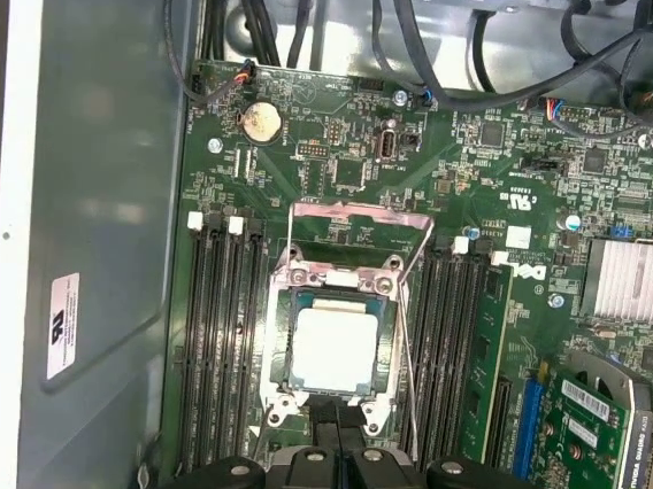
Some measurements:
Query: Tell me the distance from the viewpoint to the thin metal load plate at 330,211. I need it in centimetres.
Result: The camera is 24.9 centimetres from the thin metal load plate at 330,211.
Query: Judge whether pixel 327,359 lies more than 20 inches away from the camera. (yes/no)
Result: no
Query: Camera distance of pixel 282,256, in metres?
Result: It's roughly 0.249 metres from the lens.
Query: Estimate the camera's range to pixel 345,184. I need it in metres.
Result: It's roughly 0.249 metres from the lens.
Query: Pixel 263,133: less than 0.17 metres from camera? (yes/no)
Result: no
